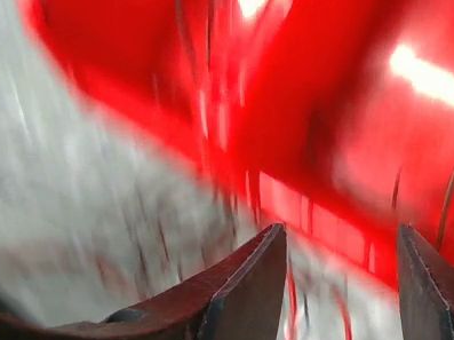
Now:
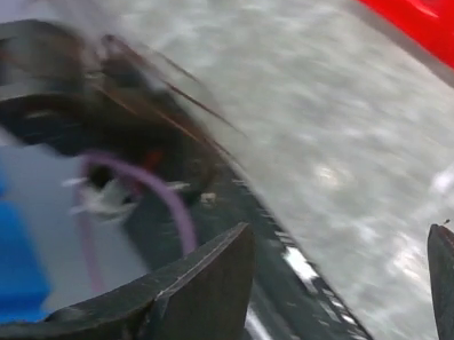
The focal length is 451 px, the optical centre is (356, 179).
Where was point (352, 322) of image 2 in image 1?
out of view
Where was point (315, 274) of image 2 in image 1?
out of view
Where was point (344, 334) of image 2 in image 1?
out of view
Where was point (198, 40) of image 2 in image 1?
out of view
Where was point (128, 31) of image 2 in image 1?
out of view
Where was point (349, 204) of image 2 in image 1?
out of view
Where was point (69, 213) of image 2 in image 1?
out of view
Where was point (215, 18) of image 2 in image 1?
out of view
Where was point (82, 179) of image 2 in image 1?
out of view
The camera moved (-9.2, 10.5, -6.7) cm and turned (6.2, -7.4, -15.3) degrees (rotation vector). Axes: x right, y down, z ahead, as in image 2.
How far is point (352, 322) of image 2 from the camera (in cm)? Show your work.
In image 1: out of view, so can't triangulate
Depth by eye ~ 32.6 cm
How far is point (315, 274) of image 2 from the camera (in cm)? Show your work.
In image 1: out of view, so can't triangulate
Depth by eye ~ 34.5 cm
